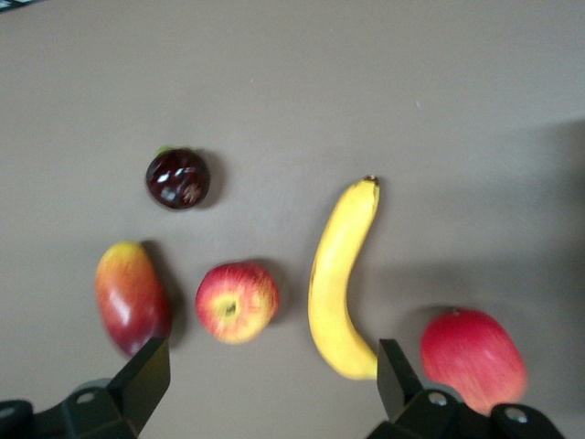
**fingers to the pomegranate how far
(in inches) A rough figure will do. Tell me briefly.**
The Euclidean distance from the gripper fingertips to the pomegranate is 7 in.

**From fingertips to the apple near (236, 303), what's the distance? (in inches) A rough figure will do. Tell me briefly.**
From the fingertips, the distance to the apple near (236, 303) comes to 6 in.

